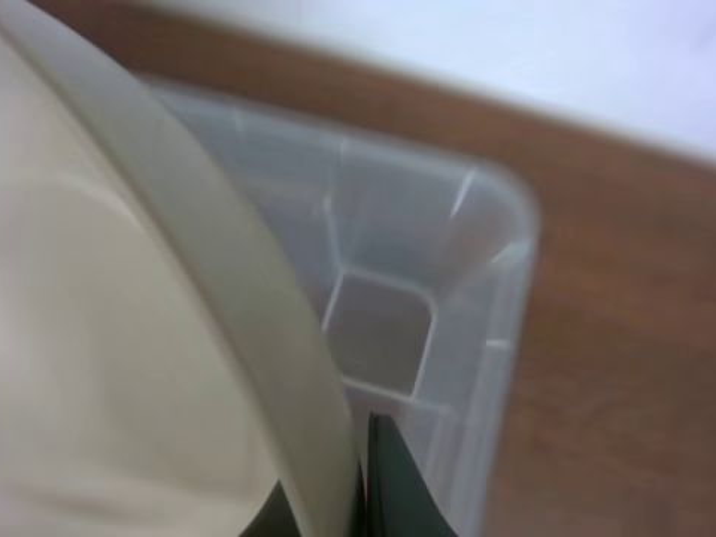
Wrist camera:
If I drew a straight line from the spot at (396, 100) to the spot at (561, 431), how long would it be (centimetres)? Answer in JSON.

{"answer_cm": 26.6}

Now determine: the spot at (396, 100) or the spot at (397, 333), which is farther from the camera? Answer in JSON.

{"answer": "spot at (396, 100)"}

I'm checking: the spot at (561, 431) further than 50 cm from the camera? Answer in JSON.

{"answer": false}

Give me the depth of the spot at (689, 399). Report lengths in centimetres. Answer in JSON.

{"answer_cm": 31.4}

Depth-wise, the spot at (391, 38) or the spot at (701, 513): which comes first? Answer in JSON.

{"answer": "spot at (701, 513)"}

Looking at this photo, what's the depth of the spot at (519, 145) (centimetres)? Answer in JSON.

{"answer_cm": 37.3}

Measure the straight-line distance from the spot at (391, 38) to the spot at (519, 145). Report lengths in centimetres. Answer in JSON.

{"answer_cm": 13.0}

